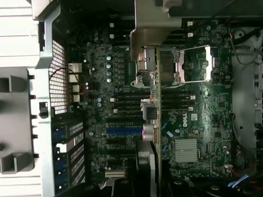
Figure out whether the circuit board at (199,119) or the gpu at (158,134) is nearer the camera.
The gpu
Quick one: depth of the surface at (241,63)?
Approx. 14.9 inches
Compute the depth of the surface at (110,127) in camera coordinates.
Approx. 15.7 inches
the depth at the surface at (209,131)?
Approx. 15.6 inches
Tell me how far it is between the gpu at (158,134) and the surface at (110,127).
Approx. 10.4 inches
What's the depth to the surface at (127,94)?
Approx. 15.6 inches
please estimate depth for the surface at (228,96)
Approx. 15.6 inches
